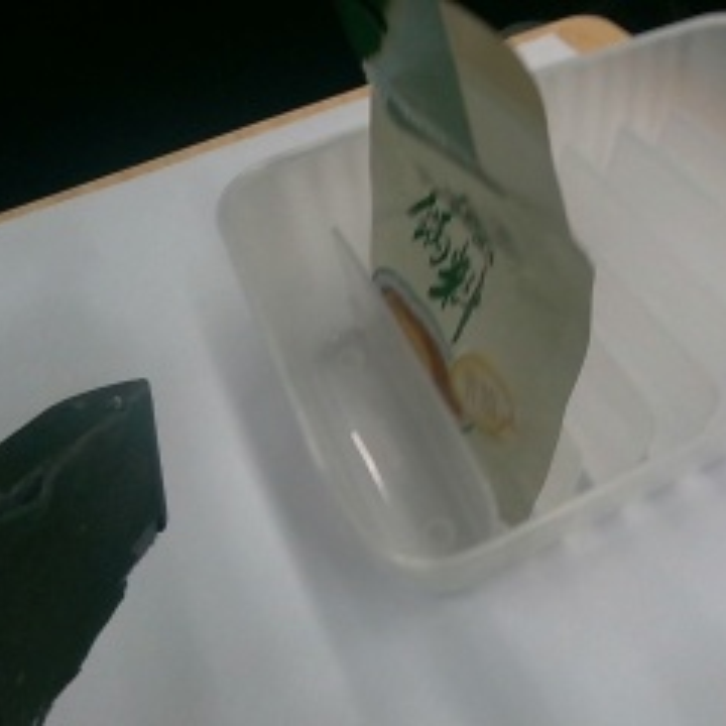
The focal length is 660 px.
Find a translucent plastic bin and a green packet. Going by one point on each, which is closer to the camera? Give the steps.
Translucent plastic bin: at (721, 98), depth ≈ 28.5 cm
Green packet: at (482, 267), depth ≈ 18.1 cm
Comparison: 18.1 < 28.5
Closer: green packet
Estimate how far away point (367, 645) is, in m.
0.220
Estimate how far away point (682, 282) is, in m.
0.236
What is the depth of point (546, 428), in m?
0.173
